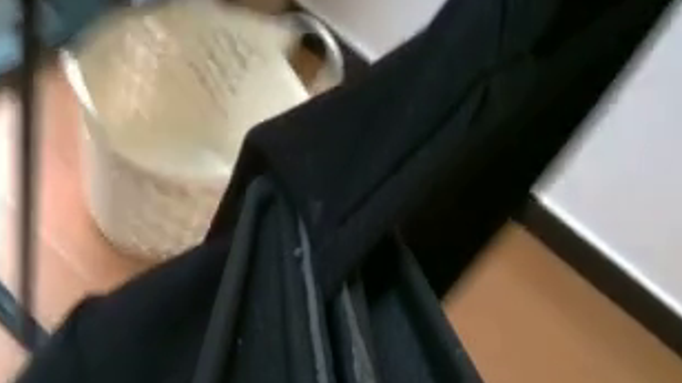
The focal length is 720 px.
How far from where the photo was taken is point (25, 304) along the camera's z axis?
1059 mm

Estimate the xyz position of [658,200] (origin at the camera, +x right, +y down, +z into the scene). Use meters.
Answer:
(0.625, 0.019, 1.504)

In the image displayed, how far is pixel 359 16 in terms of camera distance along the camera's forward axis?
1.674 meters

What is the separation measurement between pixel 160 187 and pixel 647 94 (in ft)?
3.016

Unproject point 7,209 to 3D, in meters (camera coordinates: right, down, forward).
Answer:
(-0.615, 0.032, 1.261)

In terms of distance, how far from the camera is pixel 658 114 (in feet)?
4.639

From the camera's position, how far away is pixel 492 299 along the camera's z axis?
1.547 m

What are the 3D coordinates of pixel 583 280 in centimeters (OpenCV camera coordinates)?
(53.6, 20.0, 167.2)

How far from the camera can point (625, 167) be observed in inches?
59.28

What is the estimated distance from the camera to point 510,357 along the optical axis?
1.478 m

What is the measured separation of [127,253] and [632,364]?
1082 mm

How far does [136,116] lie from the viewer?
1380 millimetres

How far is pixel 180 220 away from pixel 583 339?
92.1 cm

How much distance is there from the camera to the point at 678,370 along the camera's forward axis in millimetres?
1618

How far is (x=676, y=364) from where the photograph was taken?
1.624 meters
